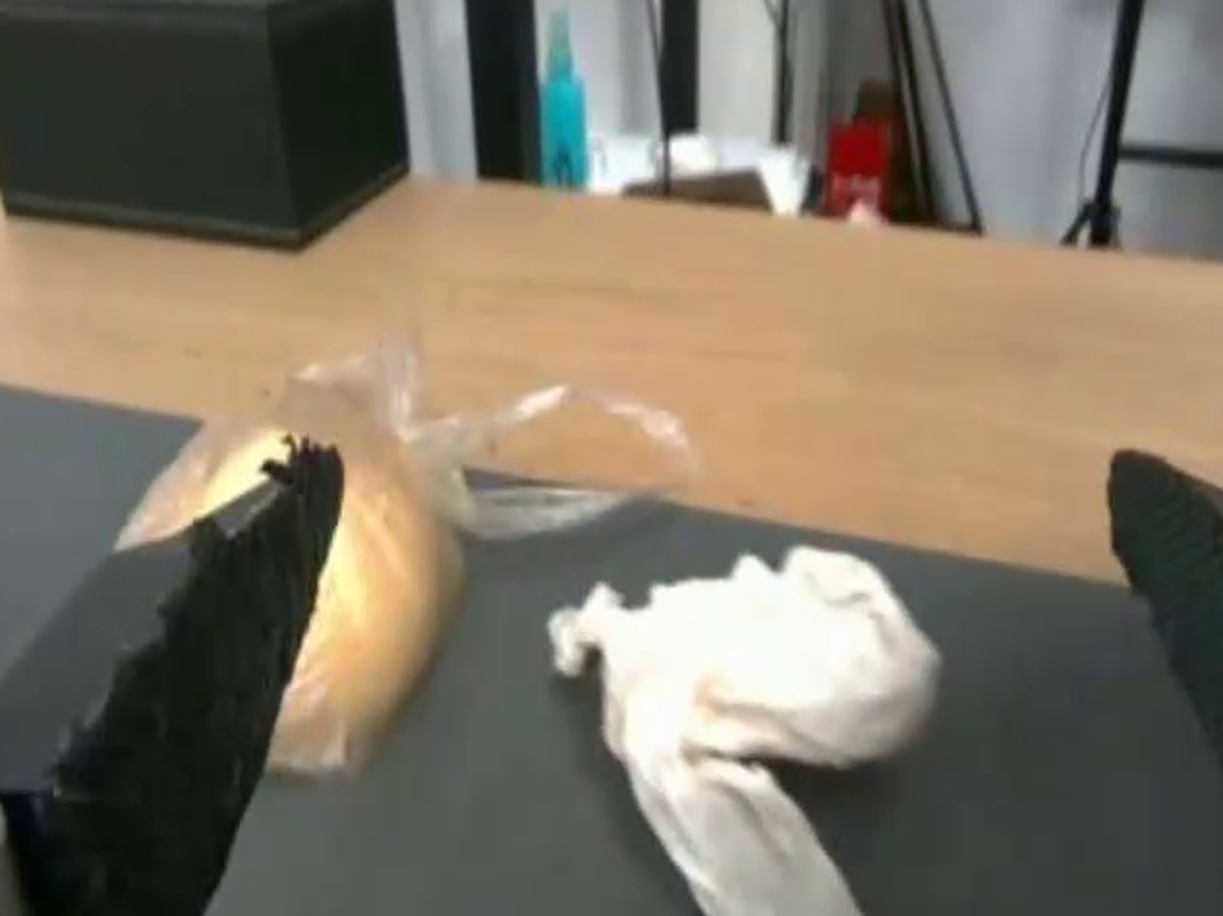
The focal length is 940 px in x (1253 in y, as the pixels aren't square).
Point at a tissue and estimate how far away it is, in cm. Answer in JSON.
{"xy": [754, 692], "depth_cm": 20.8}
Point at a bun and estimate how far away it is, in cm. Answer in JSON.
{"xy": [368, 576], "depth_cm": 23.5}
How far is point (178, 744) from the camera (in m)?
0.086
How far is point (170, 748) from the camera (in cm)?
8.4
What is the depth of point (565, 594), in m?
0.284
